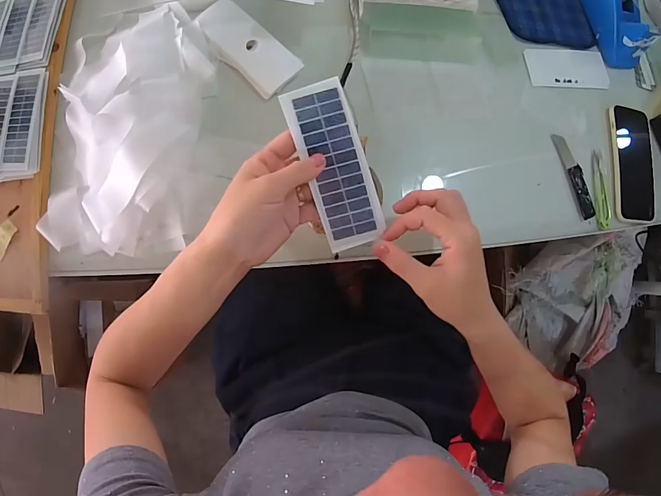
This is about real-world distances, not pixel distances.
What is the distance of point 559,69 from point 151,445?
25.49 inches

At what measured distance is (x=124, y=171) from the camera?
402mm

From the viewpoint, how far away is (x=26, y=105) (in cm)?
41.8

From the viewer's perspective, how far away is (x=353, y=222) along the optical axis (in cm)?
36.3

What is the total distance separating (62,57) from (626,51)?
0.823m

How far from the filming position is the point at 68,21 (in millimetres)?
450

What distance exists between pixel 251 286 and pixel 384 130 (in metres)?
0.315

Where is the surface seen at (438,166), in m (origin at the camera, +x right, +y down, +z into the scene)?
(0.129, -0.094, 0.479)

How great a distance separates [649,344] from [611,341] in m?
0.652

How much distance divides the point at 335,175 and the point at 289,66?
18.3 cm

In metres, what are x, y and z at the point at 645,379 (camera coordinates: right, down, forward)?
(1.291, 0.554, 1.278)

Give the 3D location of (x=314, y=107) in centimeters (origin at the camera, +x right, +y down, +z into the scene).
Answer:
(-1.2, -11.5, 32.9)

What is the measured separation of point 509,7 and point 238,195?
0.468 m

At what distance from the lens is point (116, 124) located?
1.308 ft

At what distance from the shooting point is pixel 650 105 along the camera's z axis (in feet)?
1.587

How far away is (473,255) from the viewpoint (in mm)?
352

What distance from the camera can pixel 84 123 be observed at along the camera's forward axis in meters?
0.403

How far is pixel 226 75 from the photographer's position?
460 mm
